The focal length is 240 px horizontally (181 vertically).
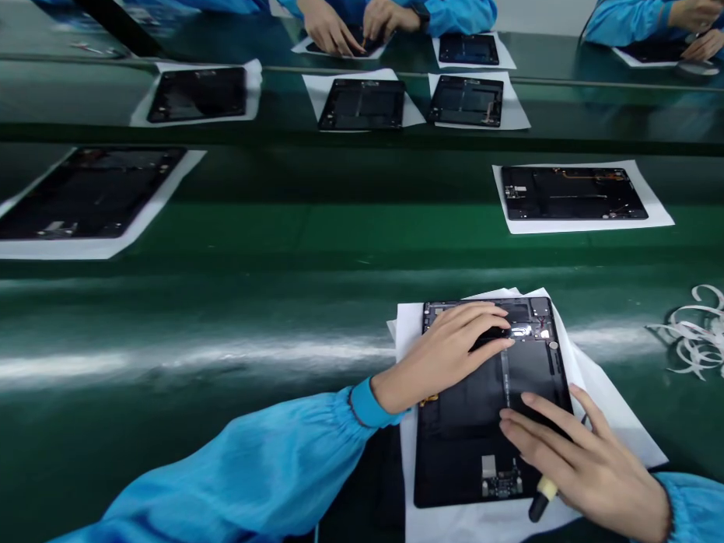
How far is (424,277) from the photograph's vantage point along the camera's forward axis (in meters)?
0.326

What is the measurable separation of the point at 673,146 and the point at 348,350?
147.0 cm

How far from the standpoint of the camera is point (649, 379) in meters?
0.168

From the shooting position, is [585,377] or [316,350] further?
[316,350]

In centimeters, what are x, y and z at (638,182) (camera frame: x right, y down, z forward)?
(44.9, -21.3, 26.2)

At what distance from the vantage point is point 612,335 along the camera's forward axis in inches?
7.91

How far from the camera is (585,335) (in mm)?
215

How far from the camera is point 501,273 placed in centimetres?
28.6

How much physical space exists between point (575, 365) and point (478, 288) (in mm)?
164

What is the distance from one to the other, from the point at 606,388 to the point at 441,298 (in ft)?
0.758

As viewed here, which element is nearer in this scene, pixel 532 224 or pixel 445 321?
pixel 445 321

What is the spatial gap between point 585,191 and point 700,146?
1103 mm

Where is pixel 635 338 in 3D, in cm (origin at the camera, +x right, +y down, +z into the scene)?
(30.8, 11.4, 18.9)

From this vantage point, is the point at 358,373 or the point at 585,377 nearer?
the point at 585,377

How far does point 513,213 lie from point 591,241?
135 millimetres

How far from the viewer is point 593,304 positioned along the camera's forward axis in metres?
0.223

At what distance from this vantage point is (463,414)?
23.5cm

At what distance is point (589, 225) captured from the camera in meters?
0.269

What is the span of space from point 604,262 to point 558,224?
0.104 metres

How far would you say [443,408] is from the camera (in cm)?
24.7

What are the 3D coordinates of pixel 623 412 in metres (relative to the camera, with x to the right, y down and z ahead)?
(0.249, 0.201, 0.167)
